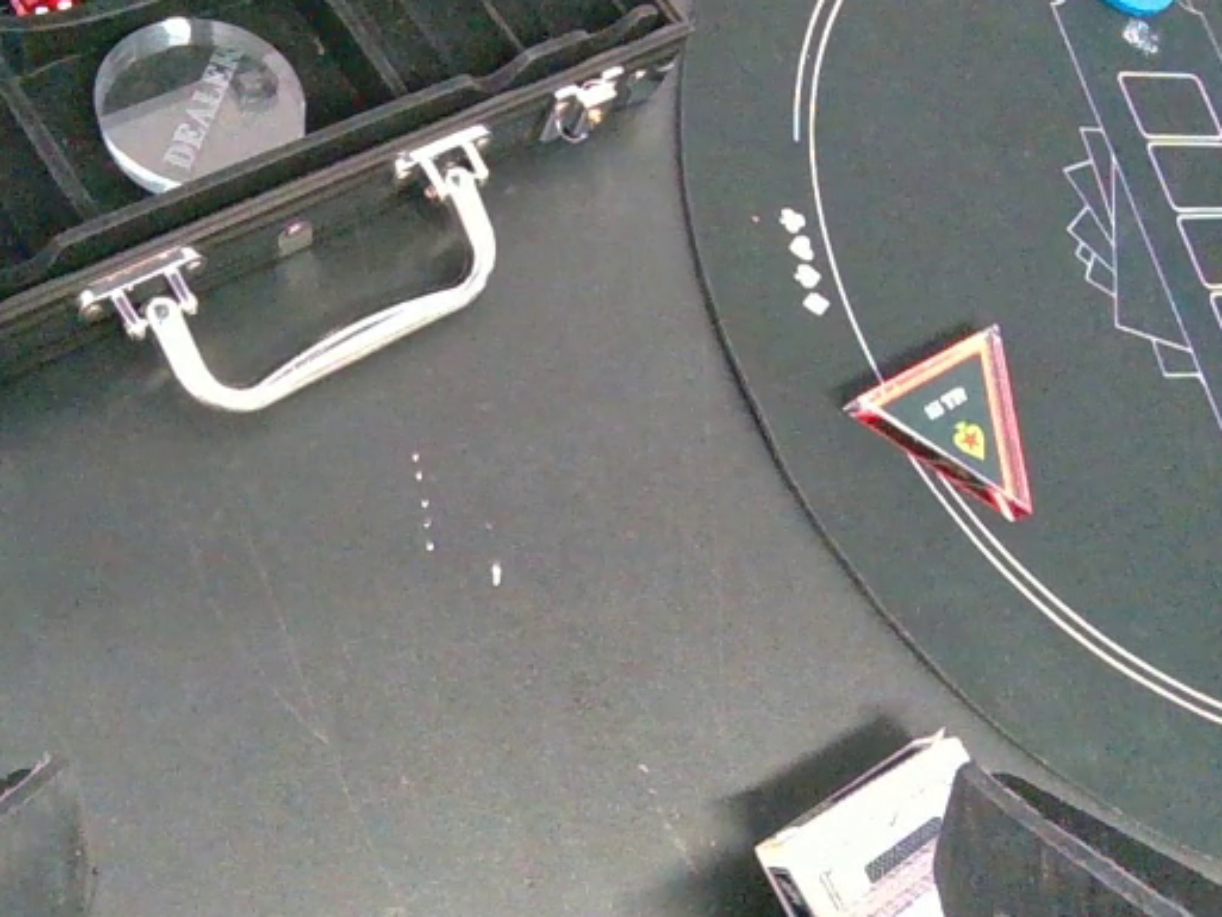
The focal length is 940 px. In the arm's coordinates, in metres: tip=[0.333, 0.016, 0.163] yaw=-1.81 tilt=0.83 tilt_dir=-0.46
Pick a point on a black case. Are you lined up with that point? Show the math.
Black case: pixel (449, 46)
Spot straight below the gripper: (374, 834)
Error right in the image ≈ 0.009 m
Error up in the image ≈ 0.243 m
Image right, in the arm's axes = (cos(yaw), sin(yaw)) = (cos(-1.81), sin(-1.81)) = (-0.237, -0.972)
Image up, in the arm's axes = (-sin(yaw), cos(yaw)) = (0.972, -0.237)
Move = error right * image right + error up * image up = 0.009 * (-0.237, -0.972) + 0.243 * (0.972, -0.237) = (0.234, -0.066) m
New position = tip + move = (0.333, 0.016) + (0.234, -0.066) = (0.567, -0.050) m
Distance to move = sqrt(0.234^2 + (-0.066)^2) = 0.243 m
Lined up (within 0.02 m)? 0.243 >= 0.02, so no
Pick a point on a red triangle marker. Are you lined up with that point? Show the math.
Red triangle marker: pixel (946, 408)
Spot straight below the gripper: (374, 834)
Error right in the image ≈ 0.184 m
Error up in the image ≈ 0.136 m
Image right, in the arm's axes = (cos(yaw), sin(yaw)) = (cos(-1.81), sin(-1.81)) = (-0.237, -0.972)
Image up, in the arm's axes = (-sin(yaw), cos(yaw)) = (0.972, -0.237)
Move = error right * image right + error up * image up = 0.184 * (-0.237, -0.972) + 0.136 * (0.972, -0.237) = (0.089, -0.211) m
New position = tip + move = (0.333, 0.016) + (0.089, -0.211) = (0.422, -0.195) m
Distance to move = sqrt(0.089^2 + (-0.211)^2) = 0.229 m
Lined up (within 0.02 m)? 0.229 >= 0.02, so no
